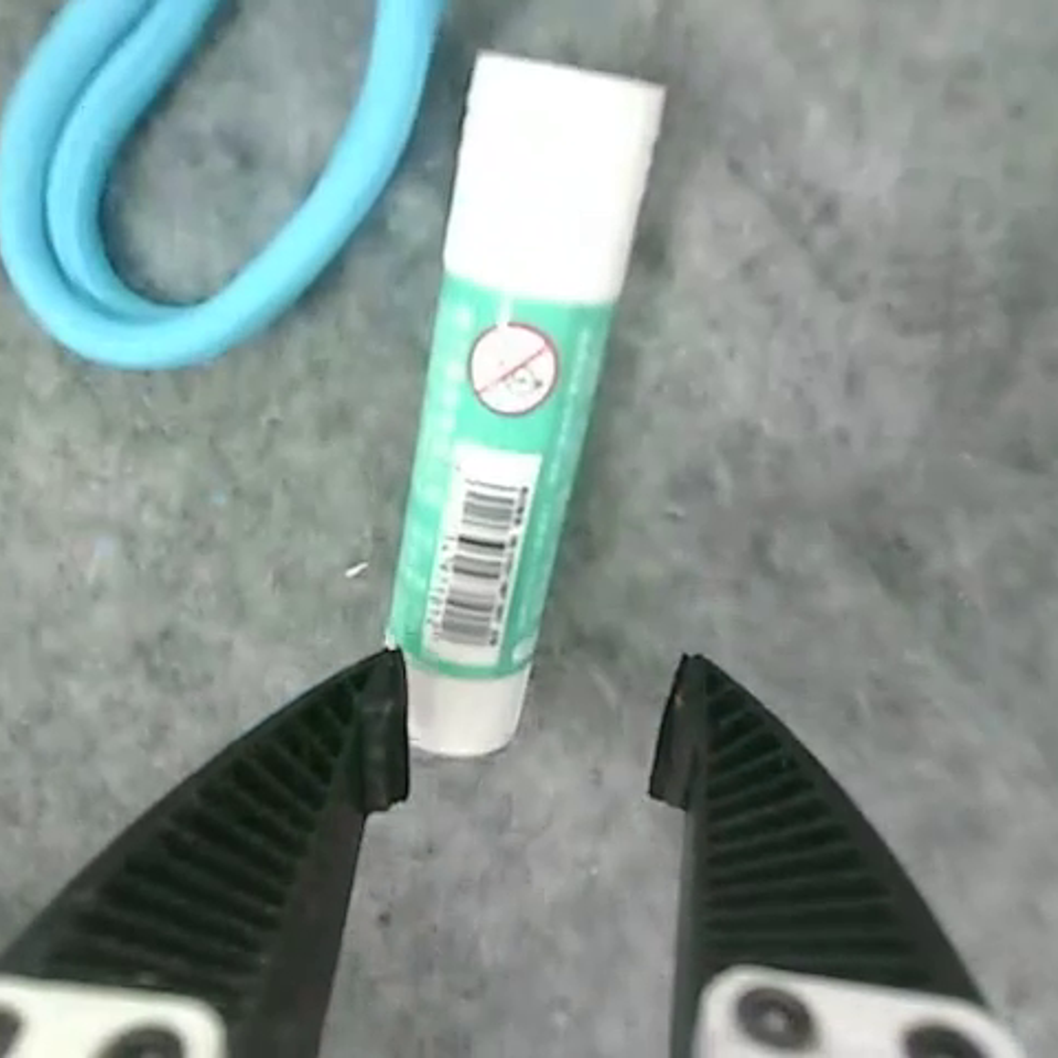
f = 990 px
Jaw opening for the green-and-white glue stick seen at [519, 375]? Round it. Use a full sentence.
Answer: To grasp the green-and-white glue stick seen at [519, 375], the gripper must open about 0.02 m.
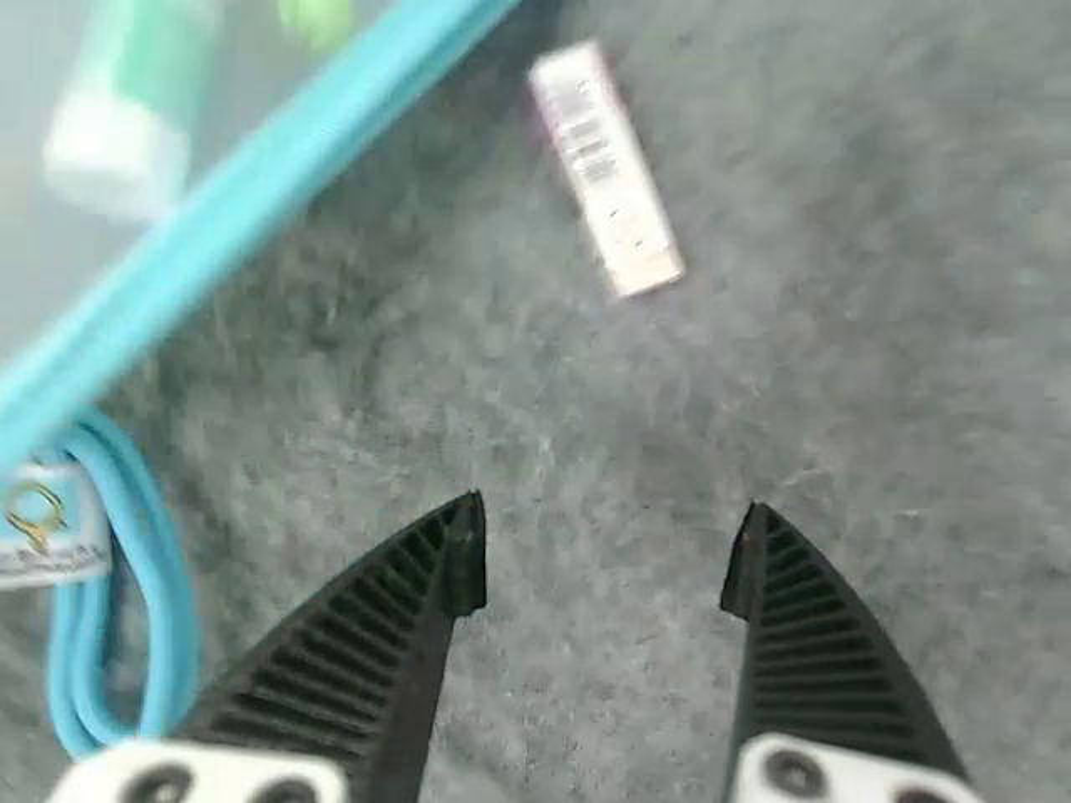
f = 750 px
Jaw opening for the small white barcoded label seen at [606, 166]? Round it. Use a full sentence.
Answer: To grasp the small white barcoded label seen at [606, 166], the gripper must open about 0.02 m.
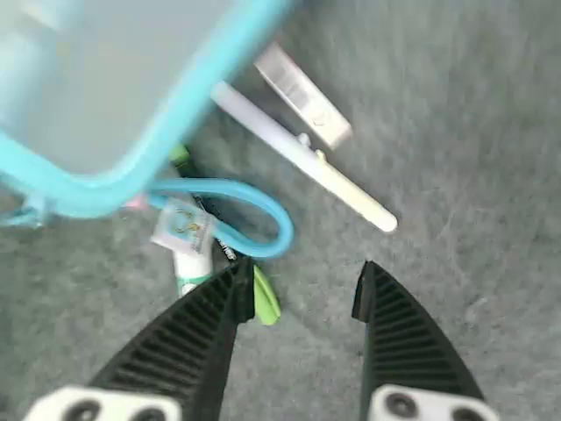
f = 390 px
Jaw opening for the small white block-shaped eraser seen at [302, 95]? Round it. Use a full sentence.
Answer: To grasp the small white block-shaped eraser seen at [302, 95], the gripper must open about 0.02 m.
